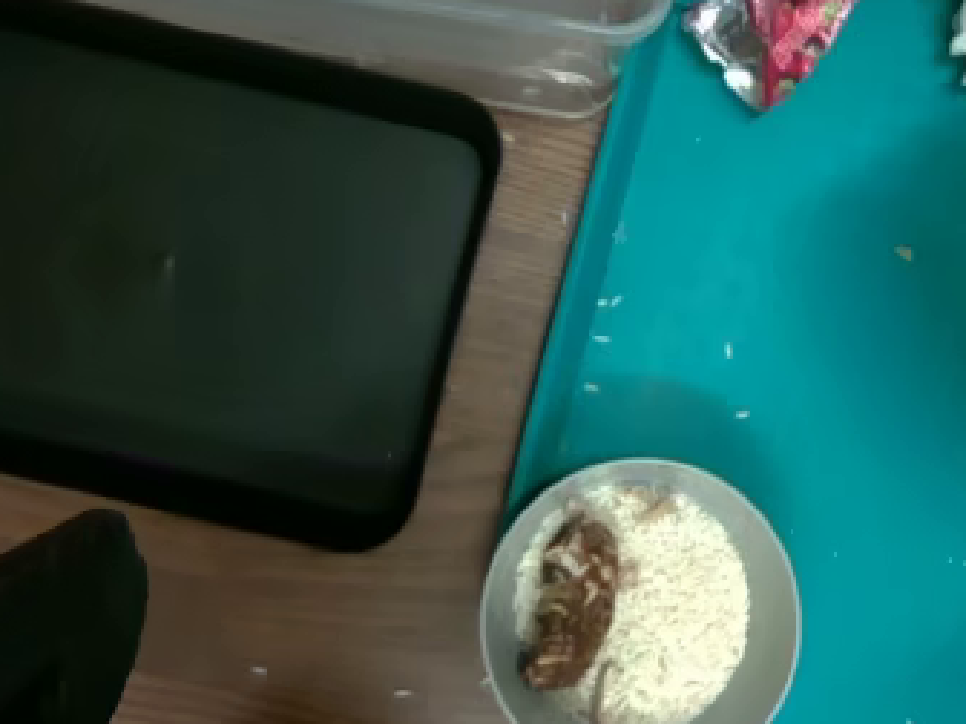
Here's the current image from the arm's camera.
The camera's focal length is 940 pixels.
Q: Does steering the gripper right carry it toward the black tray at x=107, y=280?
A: No
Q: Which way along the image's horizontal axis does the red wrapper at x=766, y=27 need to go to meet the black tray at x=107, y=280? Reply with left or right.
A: Left
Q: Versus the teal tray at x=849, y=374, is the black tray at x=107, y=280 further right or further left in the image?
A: Left
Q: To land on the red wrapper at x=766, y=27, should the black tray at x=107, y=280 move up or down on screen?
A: Up
